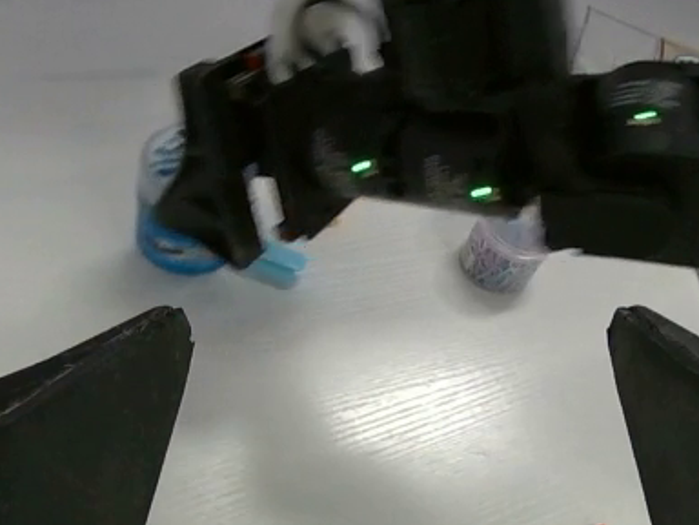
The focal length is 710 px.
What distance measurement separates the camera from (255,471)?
1.373 feet

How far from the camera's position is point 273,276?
49.0 centimetres

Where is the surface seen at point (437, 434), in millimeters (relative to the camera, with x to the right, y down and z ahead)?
(57, 109, 453)

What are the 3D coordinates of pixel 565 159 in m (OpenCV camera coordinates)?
(0.081, -0.039, 0.261)

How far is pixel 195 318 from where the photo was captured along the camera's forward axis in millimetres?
467

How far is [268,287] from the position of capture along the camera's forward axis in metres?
0.489

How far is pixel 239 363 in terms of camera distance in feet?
1.489

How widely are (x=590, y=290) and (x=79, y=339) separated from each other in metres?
0.366

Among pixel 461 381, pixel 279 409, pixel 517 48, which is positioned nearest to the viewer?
pixel 517 48

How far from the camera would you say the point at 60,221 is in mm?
486

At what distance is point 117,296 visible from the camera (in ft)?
1.522

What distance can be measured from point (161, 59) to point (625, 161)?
1.458 feet

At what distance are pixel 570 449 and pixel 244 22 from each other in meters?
0.450

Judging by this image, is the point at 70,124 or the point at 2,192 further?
the point at 70,124

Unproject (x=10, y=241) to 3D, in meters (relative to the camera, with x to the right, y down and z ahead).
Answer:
(-0.212, -0.014, 0.471)

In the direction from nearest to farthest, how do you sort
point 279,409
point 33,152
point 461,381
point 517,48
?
1. point 517,48
2. point 279,409
3. point 461,381
4. point 33,152

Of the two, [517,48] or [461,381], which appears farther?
[461,381]

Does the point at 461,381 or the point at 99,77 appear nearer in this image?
the point at 461,381

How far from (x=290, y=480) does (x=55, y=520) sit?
0.327m

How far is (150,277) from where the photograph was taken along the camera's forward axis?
0.476 meters

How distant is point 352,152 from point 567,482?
0.272 meters

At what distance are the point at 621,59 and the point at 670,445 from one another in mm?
719

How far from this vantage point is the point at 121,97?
1.837ft
